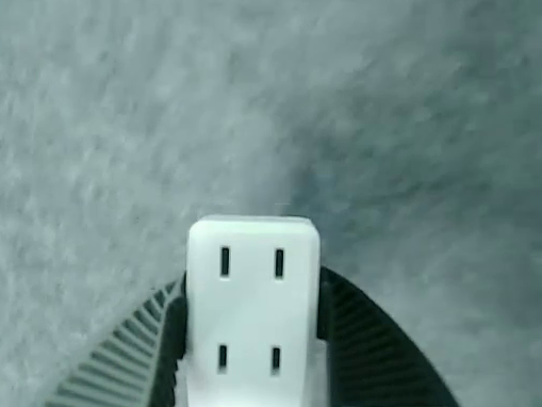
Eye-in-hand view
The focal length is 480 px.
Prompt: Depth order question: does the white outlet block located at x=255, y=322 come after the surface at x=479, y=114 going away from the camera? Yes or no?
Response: no

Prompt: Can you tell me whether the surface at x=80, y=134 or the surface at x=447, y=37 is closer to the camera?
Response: the surface at x=447, y=37

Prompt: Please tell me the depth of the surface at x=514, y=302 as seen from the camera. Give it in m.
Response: around 0.163 metres

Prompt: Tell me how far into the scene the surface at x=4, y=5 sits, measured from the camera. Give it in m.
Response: around 0.167 metres

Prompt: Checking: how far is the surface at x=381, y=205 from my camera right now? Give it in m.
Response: around 0.161 metres

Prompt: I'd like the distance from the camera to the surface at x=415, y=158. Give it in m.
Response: around 0.157 metres

